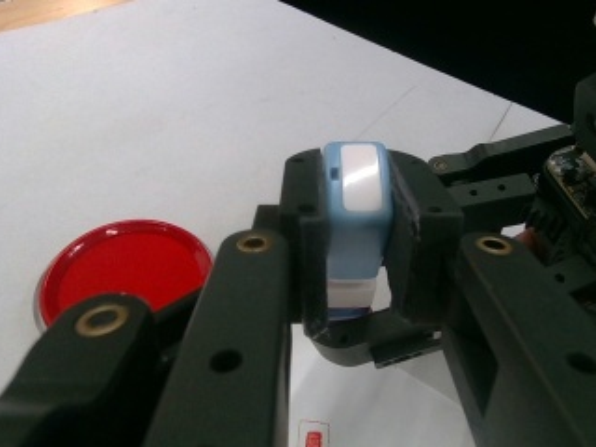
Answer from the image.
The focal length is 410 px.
Prompt: For this image, is the surface at column 479, row 419 less than 3.1 centimeters away from the camera?
A: No
B: Yes
Response: A: No

Prompt: For this image, is the surface at column 45, row 99 less than 57 centimeters away from the camera?
A: No
B: Yes
Response: B: Yes

Prompt: For this image, is the surface at column 541, row 203 less than 22 centimeters away from the camera?
A: No
B: Yes
Response: B: Yes

